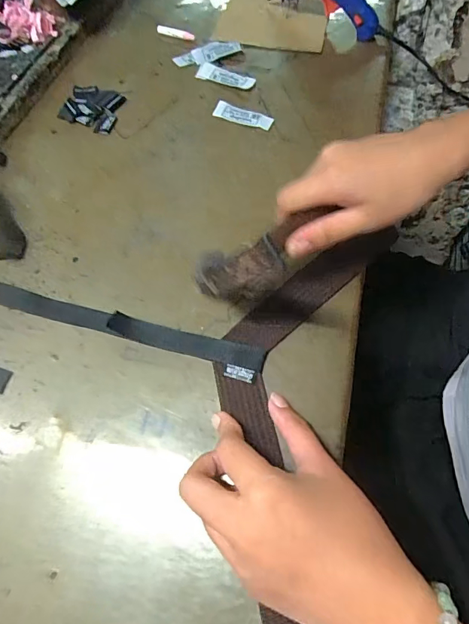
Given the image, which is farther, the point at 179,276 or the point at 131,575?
the point at 179,276

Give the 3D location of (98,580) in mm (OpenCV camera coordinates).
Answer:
(-76, 151, 276)

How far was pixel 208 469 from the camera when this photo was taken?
0.274 m

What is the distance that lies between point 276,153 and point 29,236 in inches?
9.41

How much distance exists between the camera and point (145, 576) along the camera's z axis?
10.76 inches

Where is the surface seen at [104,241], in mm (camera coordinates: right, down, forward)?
(-112, -65, 373)

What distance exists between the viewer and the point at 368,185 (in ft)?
0.851

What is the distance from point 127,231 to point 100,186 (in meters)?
0.061

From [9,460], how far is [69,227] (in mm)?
187

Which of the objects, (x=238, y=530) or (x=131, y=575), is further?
(x=131, y=575)

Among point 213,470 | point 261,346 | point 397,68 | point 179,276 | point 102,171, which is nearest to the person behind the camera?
point 213,470

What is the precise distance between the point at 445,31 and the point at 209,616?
0.576 metres

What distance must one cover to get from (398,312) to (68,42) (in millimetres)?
496

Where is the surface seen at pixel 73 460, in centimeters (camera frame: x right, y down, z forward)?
(-10.4, 9.4, 30.6)

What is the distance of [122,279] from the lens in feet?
1.176

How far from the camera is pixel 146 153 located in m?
0.414

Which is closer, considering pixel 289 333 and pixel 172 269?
pixel 289 333

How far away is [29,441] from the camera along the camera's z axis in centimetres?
31.3

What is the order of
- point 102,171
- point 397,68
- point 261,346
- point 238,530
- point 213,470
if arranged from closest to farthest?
point 238,530
point 213,470
point 261,346
point 102,171
point 397,68

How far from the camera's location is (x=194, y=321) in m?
0.334

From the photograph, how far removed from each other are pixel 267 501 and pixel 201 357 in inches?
4.78

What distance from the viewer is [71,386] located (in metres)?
0.326

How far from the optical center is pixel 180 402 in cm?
31.3
